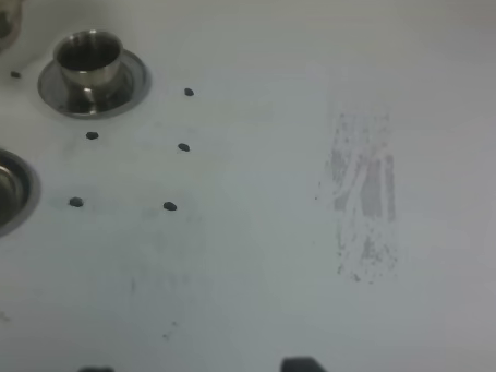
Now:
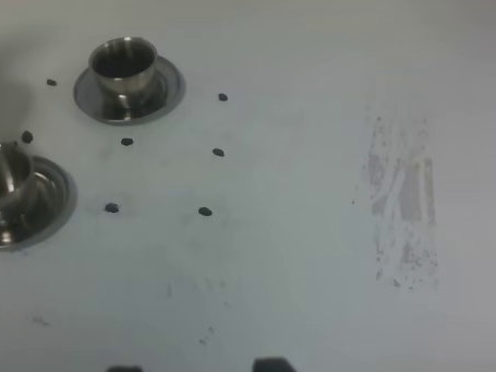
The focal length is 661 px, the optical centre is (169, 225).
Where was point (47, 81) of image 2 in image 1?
[11, 73]
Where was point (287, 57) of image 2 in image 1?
[253, 53]
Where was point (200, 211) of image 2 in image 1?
[164, 205]
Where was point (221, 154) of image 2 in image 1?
[187, 148]
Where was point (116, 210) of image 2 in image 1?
[80, 204]
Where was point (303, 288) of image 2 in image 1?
[266, 283]
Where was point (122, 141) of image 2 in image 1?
[87, 135]
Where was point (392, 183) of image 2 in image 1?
[354, 180]
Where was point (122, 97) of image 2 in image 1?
[87, 91]
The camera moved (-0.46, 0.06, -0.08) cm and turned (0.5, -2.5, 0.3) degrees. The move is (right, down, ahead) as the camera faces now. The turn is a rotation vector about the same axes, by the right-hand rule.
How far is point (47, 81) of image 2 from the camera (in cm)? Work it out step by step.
In image 1: (11, 73)
Lens distortion: small
Without the rotation = (11, 73) rotated by (-0.5, 2.5, -0.3) degrees = (41, 81)
Shift in x = 41 − 47 = -6 px, too small to triangulate
Depth ≈ 60.1 cm
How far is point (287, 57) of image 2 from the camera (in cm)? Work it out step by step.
In image 1: (253, 53)
Lens distortion: small
Without the rotation = (253, 53) rotated by (-0.5, 2.5, -0.3) degrees = (281, 58)
Shift in x = 281 − 287 = -6 px, too small to triangulate
Depth ≈ 59.8 cm
